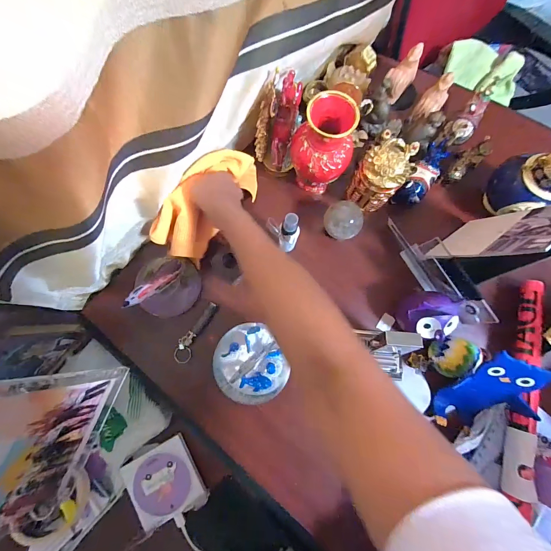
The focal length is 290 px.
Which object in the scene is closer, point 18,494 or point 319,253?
point 18,494

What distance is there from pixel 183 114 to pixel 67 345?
405 mm

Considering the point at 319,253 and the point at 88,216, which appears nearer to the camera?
the point at 88,216

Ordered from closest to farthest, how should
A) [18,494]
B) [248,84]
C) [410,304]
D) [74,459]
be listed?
[18,494], [74,459], [248,84], [410,304]

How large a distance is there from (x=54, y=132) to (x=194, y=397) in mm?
368

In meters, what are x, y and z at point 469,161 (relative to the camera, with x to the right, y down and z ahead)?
(0.303, -0.180, 0.445)

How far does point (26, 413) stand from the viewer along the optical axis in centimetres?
20.1

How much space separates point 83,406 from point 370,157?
411mm

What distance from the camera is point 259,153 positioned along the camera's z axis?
425 millimetres

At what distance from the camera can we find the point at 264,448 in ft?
1.42

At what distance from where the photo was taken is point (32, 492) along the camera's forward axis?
0.744 feet

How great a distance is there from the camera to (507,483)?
390 millimetres

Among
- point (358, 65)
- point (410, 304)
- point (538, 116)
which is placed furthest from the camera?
point (538, 116)

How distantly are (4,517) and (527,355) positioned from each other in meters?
0.59

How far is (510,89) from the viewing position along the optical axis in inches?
26.08

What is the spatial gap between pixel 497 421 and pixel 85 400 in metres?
0.52

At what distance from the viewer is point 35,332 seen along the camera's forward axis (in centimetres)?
40.7

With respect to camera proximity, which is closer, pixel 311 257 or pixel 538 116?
pixel 311 257

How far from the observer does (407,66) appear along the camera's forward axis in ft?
1.54

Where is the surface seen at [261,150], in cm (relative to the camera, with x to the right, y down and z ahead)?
(-2.0, -18.8, 42.5)

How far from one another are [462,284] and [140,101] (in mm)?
435

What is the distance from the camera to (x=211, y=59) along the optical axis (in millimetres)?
263

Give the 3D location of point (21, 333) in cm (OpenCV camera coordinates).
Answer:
(-33.8, 7.6, 38.9)
